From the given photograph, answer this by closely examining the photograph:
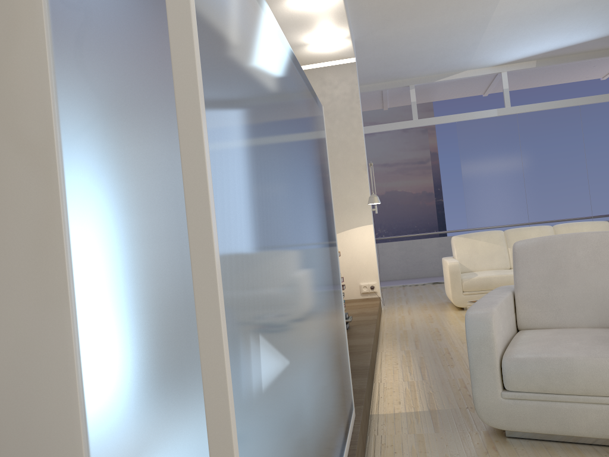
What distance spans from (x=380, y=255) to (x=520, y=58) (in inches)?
167

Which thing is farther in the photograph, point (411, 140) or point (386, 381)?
point (411, 140)

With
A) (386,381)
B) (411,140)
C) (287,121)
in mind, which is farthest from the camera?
(411,140)

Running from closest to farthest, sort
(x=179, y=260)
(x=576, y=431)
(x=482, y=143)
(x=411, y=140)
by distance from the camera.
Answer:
(x=179, y=260), (x=576, y=431), (x=482, y=143), (x=411, y=140)

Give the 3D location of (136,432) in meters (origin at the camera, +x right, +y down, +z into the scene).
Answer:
(-0.24, 0.29, 0.75)

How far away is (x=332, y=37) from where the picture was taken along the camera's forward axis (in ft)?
19.7

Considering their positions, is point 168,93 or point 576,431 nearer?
point 168,93

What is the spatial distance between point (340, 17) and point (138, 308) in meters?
5.30

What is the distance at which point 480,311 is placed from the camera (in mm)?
2403

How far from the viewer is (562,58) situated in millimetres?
8768

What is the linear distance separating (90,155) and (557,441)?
229cm

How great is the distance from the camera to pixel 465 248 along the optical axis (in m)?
6.56

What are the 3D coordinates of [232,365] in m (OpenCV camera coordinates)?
(-0.10, 0.19, 0.75)

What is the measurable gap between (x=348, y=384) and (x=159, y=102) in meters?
1.75

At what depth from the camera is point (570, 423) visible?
7.22 ft

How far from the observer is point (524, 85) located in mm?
10070

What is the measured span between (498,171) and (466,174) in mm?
526

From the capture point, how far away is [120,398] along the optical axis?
0.75 m

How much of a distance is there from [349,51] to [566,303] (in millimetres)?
4670

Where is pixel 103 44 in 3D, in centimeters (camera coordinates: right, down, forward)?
(-29, -26, 76)

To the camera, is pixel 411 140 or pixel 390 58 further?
pixel 411 140

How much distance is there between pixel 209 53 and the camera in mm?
798

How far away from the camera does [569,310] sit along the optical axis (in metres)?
2.68
